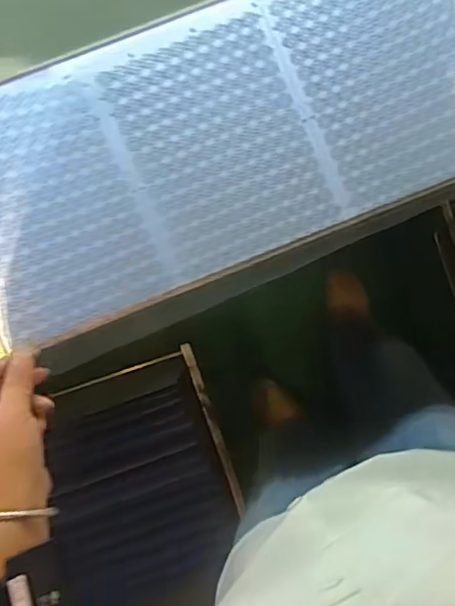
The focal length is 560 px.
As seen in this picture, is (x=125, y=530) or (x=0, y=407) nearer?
(x=0, y=407)

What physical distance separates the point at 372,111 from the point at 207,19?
0.562 ft

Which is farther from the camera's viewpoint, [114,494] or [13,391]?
[114,494]

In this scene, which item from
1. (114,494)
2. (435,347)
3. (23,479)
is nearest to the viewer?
(23,479)

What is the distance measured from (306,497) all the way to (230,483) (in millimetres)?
630

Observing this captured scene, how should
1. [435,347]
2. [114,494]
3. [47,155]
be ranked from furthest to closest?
[435,347] → [114,494] → [47,155]

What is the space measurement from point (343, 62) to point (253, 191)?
0.145m

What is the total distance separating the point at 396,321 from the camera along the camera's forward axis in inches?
47.28

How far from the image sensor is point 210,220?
51.2cm

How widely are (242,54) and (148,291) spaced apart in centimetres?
23.2

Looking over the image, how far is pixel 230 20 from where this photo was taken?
49.1 cm

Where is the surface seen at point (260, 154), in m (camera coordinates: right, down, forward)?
(0.033, -0.139, 0.502)

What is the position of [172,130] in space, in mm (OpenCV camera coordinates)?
(-46, -160, 509)

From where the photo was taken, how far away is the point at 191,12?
49.2cm

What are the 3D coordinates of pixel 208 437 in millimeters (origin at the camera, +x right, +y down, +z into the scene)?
(-24, 237, 1049)

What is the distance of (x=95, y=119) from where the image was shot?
51.2cm

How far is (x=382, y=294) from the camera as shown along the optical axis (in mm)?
1210

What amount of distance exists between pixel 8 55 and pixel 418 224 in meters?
0.846

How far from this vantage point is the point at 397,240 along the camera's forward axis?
115.9 centimetres

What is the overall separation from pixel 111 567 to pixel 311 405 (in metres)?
0.536

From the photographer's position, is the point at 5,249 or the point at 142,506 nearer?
the point at 5,249

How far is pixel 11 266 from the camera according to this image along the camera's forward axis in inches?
19.53

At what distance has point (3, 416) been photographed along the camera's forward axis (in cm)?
47.0
